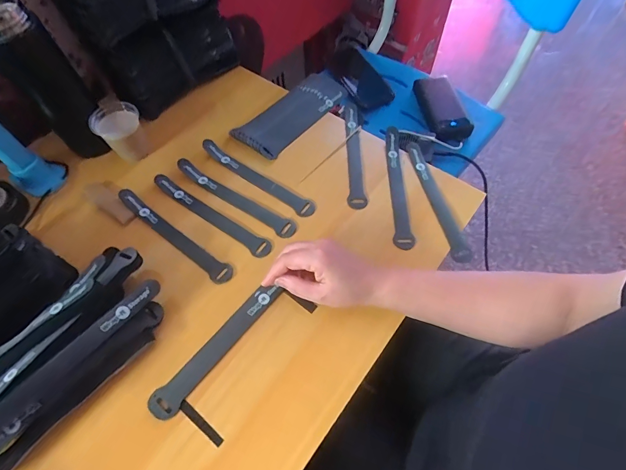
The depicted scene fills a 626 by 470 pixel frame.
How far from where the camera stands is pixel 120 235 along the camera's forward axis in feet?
1.581

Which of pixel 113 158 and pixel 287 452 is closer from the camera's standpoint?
pixel 287 452

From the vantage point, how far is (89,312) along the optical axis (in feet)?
1.240

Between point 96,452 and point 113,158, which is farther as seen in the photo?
point 113,158

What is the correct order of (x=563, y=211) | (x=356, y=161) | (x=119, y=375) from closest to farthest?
(x=119, y=375)
(x=356, y=161)
(x=563, y=211)

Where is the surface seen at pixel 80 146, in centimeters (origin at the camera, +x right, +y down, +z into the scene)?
(-35.9, -13.8, 55.5)

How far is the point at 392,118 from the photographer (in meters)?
0.744

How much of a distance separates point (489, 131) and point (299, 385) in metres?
0.637

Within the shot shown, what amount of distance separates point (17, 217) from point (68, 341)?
26.1 centimetres

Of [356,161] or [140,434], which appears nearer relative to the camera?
[140,434]

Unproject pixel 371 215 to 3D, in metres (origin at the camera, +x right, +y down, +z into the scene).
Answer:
(0.080, -0.027, 0.481)

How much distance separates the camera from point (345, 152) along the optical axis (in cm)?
53.7

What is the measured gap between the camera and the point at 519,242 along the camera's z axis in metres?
1.132

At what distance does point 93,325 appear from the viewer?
367mm

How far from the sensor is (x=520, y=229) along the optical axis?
117.1 centimetres

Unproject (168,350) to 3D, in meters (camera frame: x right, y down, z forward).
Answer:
(-0.159, 0.127, 0.391)

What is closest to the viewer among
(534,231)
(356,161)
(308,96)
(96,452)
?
(96,452)

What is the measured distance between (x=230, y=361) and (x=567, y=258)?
47.59 inches

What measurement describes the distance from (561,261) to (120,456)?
4.205 feet

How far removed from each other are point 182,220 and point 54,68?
0.271m

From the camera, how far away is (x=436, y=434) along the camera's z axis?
1.112 feet

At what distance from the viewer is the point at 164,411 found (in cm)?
36.1

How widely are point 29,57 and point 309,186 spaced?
400 mm
